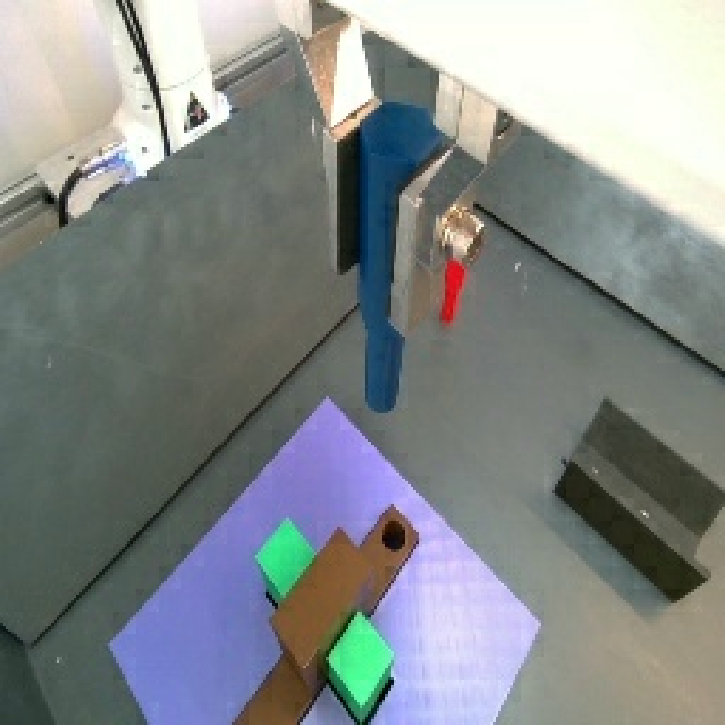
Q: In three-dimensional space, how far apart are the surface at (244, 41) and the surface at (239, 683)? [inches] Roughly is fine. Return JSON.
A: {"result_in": 36}
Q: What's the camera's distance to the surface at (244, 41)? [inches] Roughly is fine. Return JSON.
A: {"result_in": 36}
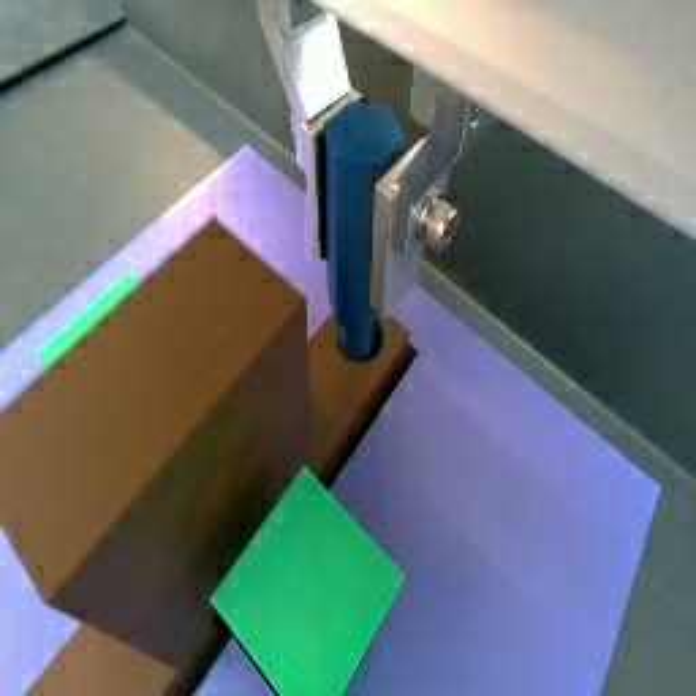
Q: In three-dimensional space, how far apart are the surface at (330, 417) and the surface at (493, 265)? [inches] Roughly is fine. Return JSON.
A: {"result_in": 6}
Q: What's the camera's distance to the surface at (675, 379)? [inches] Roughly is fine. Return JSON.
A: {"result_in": 8}
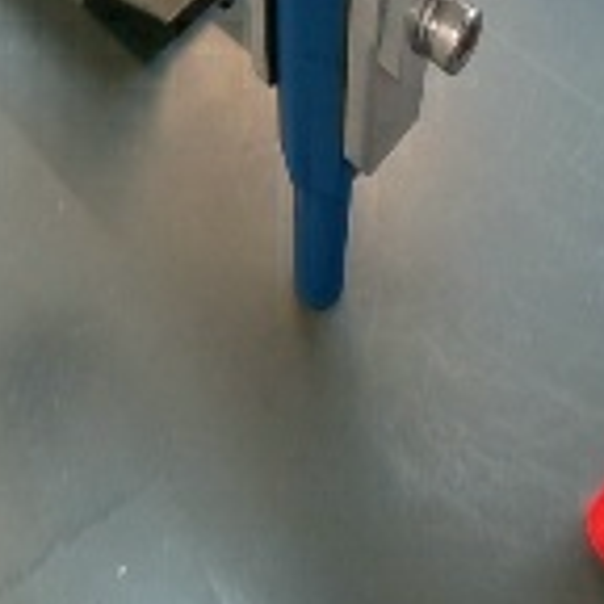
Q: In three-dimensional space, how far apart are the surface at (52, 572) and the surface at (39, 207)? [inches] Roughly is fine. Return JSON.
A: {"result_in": 3}
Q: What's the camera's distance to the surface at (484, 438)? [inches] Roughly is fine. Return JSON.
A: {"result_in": 7}
